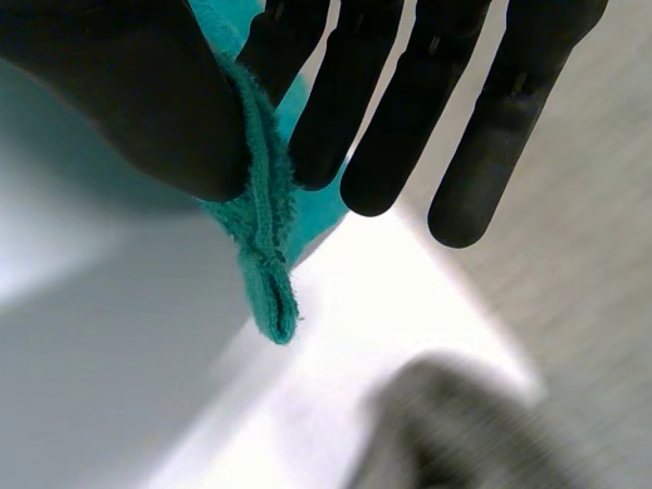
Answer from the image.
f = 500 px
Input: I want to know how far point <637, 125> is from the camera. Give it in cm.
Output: about 50.2 cm
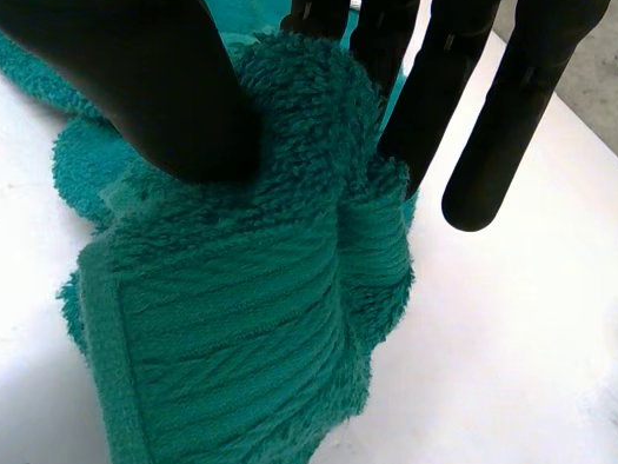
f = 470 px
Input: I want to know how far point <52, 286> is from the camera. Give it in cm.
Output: about 17.2 cm
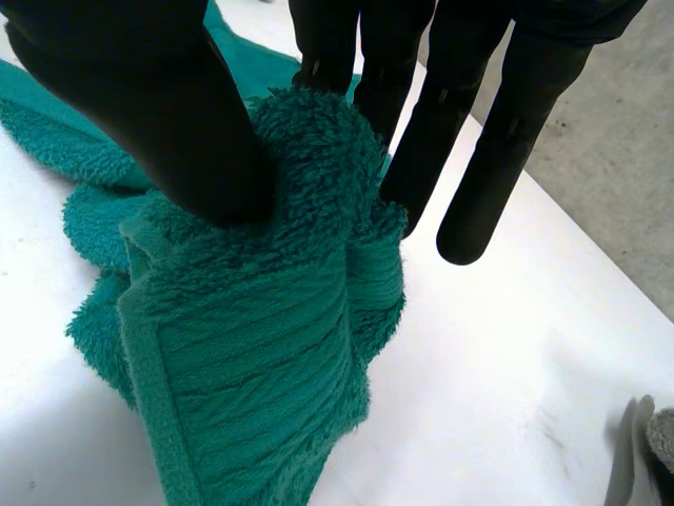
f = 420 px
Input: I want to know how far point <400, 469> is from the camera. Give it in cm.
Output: about 22.1 cm
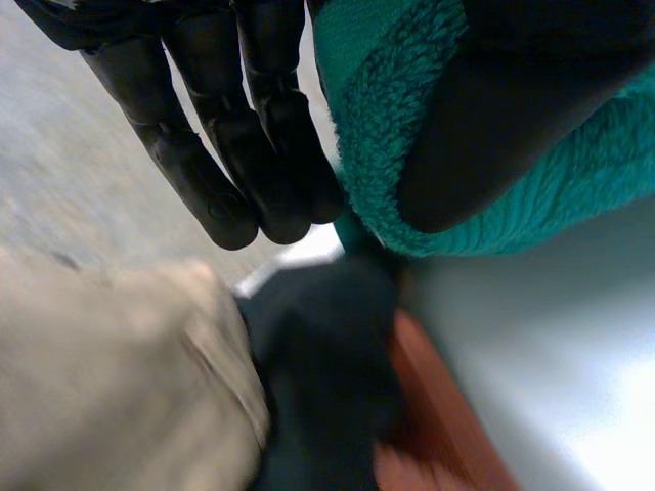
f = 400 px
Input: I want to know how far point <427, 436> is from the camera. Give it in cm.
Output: about 20.1 cm
